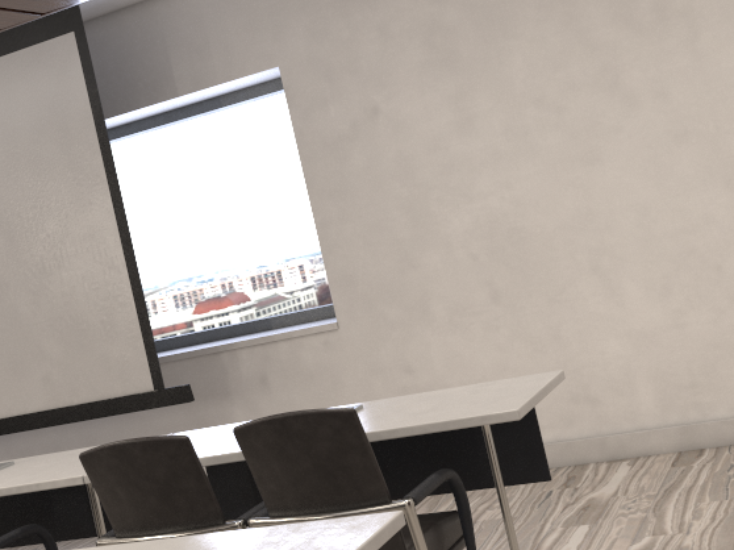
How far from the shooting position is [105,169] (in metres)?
6.02

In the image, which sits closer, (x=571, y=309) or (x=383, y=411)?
(x=383, y=411)

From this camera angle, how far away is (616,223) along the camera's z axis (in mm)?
5700

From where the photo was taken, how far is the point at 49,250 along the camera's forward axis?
6.21 meters

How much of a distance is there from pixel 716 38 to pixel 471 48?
118 cm

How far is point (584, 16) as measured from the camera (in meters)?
5.63

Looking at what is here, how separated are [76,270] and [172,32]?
1.46m

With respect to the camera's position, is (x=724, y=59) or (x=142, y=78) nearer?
(x=724, y=59)

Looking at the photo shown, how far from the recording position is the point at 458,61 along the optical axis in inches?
232

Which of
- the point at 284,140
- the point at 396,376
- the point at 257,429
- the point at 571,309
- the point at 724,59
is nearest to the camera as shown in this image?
the point at 257,429

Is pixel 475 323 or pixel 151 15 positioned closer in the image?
pixel 475 323

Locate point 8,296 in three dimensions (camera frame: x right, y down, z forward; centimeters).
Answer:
(-197, 12, 635)

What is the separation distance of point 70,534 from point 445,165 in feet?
8.59

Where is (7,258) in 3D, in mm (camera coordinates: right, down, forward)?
(-1969, -89, 6321)

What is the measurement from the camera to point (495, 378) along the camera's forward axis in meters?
6.03

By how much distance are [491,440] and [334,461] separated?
685 millimetres

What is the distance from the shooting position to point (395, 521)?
239 centimetres

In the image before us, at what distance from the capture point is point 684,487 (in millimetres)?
5069

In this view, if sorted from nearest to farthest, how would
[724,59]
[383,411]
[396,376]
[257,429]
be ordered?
[257,429]
[383,411]
[724,59]
[396,376]

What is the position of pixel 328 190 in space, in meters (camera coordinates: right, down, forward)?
(-0.21, -0.46, 6.25)

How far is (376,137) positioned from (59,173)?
169 centimetres

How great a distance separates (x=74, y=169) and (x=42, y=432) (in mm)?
1911

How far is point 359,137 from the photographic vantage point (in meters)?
6.14
